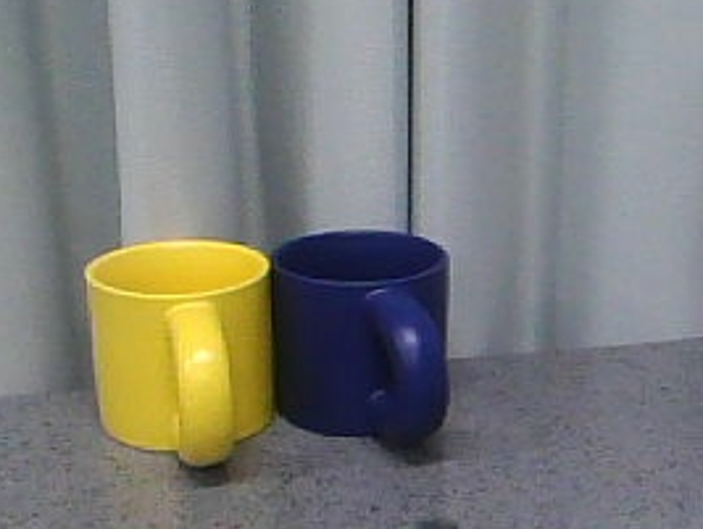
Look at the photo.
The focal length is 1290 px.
camera to pixel <604, 267> distance pls
Round it. Write numbers in words. Seventy-three centimetres.
Distance of pixel <314, 490> from the lens? Round it. Write numbers in words. Fifty-eight centimetres.
How do pixel <93, 3> and pixel <433, 361> compare, which is closer to the camera? Pixel <433, 361>.
Give the depth of pixel <425, 214> relative to the camera. Round it. Write numbers in words. Sixty-nine centimetres.
Please tell me the depth of pixel <130, 280> as seen from the camera. Round it. Write numbers in words. Sixty-six centimetres.
What's the camera's distance to pixel <290, 251>? Round it. Write numbers in words. Sixty-eight centimetres.
Taking depth into account, what's the distance between pixel <93, 3> and pixel <290, 251>? Round it. Write numbers in words. Sixteen centimetres.
